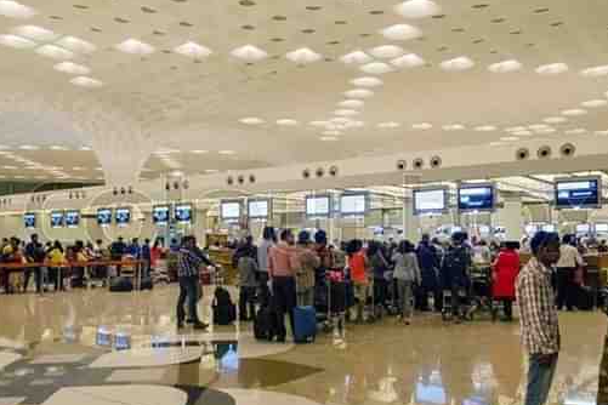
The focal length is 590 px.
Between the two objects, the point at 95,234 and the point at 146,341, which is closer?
the point at 146,341

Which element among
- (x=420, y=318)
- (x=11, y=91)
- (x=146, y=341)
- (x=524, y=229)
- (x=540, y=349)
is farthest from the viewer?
(x=524, y=229)

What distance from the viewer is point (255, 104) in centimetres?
1793

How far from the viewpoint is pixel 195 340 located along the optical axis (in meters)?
8.49

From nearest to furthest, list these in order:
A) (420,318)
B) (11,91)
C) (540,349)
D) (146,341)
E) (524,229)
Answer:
(540,349) < (146,341) < (420,318) < (11,91) < (524,229)

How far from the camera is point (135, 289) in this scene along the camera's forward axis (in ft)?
56.4

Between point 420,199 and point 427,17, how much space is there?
5374mm

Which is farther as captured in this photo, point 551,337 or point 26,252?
point 26,252

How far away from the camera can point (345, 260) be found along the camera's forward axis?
37.4 feet

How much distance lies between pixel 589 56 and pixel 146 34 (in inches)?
371

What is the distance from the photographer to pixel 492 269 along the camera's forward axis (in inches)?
439

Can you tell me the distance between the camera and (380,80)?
49.4 feet

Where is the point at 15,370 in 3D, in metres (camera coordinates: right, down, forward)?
(-3.25, 1.90, 6.72)

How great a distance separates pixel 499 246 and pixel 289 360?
30.4ft

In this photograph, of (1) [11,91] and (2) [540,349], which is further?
(1) [11,91]

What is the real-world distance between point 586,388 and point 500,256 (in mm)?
4817

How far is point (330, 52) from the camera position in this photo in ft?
42.4

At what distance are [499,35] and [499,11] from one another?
4.68 feet

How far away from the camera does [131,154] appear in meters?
20.6

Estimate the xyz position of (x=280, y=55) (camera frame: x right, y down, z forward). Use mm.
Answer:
(-502, -3241, 13054)

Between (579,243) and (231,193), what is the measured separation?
35.7 ft

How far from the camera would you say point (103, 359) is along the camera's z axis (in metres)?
7.26

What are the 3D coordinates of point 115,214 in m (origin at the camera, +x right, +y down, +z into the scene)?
(-7.12, 0.44, 22.58)
